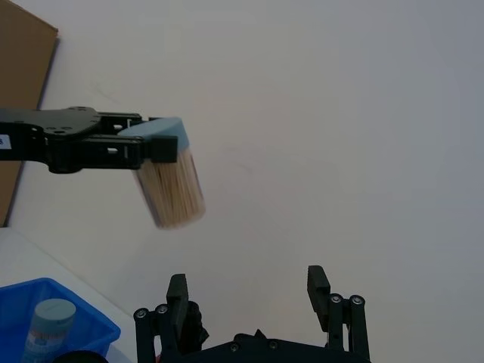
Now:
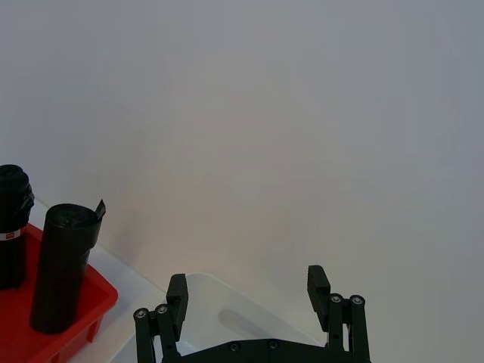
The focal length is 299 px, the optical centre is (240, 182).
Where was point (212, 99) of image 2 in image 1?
[340, 239]
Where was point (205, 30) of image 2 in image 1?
[330, 190]
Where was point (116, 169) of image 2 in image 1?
[244, 302]
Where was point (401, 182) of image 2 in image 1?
out of view
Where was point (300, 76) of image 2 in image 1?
[415, 219]
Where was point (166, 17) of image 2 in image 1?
[297, 182]
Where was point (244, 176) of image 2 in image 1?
[375, 302]
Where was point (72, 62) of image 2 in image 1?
[211, 215]
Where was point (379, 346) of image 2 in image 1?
out of view
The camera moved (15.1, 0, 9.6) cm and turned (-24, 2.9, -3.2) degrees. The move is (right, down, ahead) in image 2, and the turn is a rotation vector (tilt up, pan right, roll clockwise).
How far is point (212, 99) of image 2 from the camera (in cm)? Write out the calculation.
Same point in image 1: (340, 239)
Lens distortion: small
With the camera's turn undone = (340, 239) rotated by (24, -2.9, 3.2) degrees = (324, 117)
Shift in x = 324 − 212 = 112 px
Pixels from centre = 324 − 240 = 84 px
Depth = (focal length × move right − pixels from centre × move ahead) ÷ shift = (299 × 15.1 − 84 × 9.6) ÷ 112 = (4514.9 − 806.4) ÷ 112 = 3708.5 ÷ 112 = 33.1 cm
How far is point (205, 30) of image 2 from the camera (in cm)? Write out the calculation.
Same point in image 1: (330, 190)
Lens distortion: small
With the camera's turn undone = (330, 190) rotated by (24, -2.9, 3.2) degrees = (323, 64)
Shift in x = 323 − 205 = 118 px
Pixels from centre = 323 − 240 = 83 px
Depth = (focal length × move right − pixels from centre × move ahead) ÷ shift = (299 × 15.1 − 83 × 9.6) ÷ 118 = (4514.9 − 796.8) ÷ 118 = 3718.1 ÷ 118 = 31.5 cm
